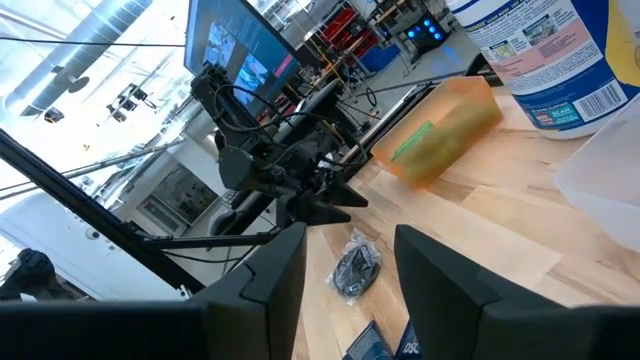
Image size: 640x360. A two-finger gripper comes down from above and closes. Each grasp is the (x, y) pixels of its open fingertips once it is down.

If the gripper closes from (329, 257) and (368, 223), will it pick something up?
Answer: No

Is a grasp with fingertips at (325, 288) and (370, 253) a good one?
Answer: No

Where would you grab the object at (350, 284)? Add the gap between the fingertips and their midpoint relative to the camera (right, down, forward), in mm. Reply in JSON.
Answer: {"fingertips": [[332, 286], [376, 242]], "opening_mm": 90, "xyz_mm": [50, 120, 473]}

